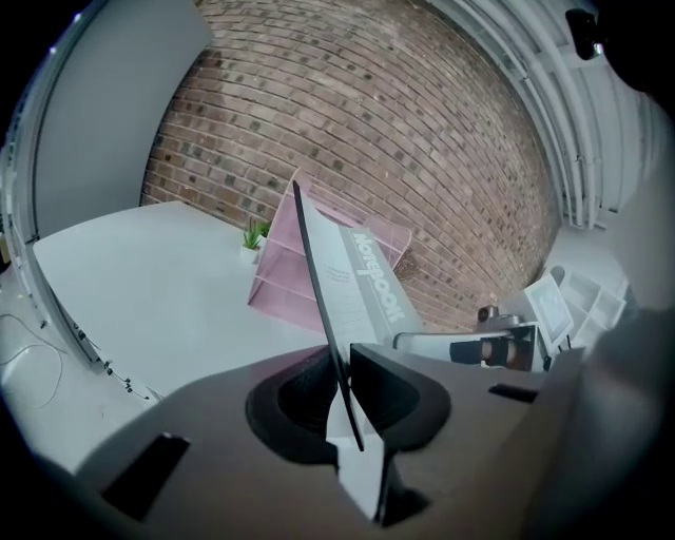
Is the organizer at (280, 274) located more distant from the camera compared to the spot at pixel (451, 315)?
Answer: No.
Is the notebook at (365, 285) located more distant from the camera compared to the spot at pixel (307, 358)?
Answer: Yes.
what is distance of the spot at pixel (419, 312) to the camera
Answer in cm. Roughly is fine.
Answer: Maybe 96cm.
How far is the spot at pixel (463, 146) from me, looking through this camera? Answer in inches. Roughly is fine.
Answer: The spot at pixel (463, 146) sits about 22in away.
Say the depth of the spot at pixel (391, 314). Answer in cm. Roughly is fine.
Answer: It's roughly 15cm from the lens.
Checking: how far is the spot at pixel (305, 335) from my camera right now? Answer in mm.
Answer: Around 317mm.
